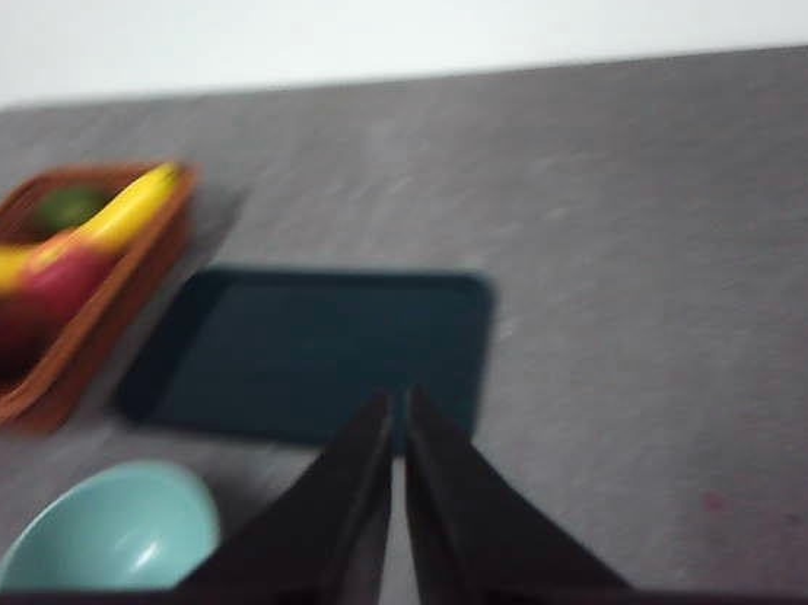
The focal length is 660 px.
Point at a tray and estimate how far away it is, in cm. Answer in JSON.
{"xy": [35, 401], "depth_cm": 43.4}
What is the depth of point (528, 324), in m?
0.472
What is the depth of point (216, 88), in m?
0.876
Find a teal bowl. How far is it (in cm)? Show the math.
Location: (136, 525)
Endpoints: (29, 527), (218, 525)
Size in pixels = √((218 − 29)² + (527 − 525)²) = 189 px
Real size ≈ 10.5 cm
Depth = focal length × real size ÷ size in pixels = 660 × 10.5 ÷ 189 = 36.7 cm
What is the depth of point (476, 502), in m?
0.082
